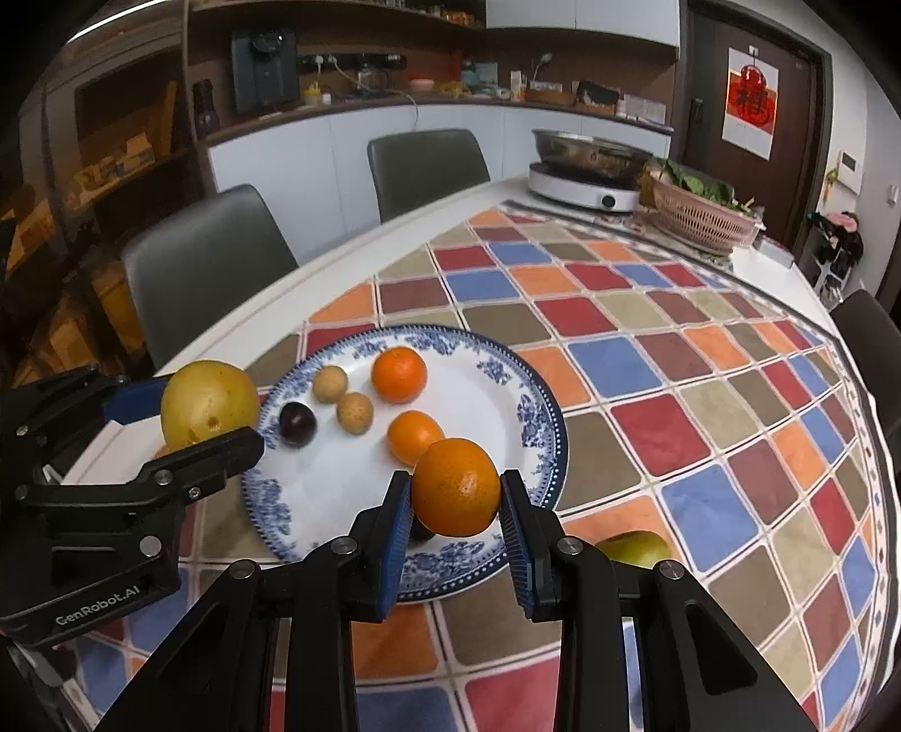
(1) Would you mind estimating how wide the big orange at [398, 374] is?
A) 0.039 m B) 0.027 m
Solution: A
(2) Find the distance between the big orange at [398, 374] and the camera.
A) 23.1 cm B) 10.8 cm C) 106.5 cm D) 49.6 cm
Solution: A
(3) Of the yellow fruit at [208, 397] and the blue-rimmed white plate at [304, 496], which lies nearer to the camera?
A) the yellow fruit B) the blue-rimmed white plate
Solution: A
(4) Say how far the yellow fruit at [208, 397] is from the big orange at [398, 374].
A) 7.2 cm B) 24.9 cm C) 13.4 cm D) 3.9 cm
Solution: C
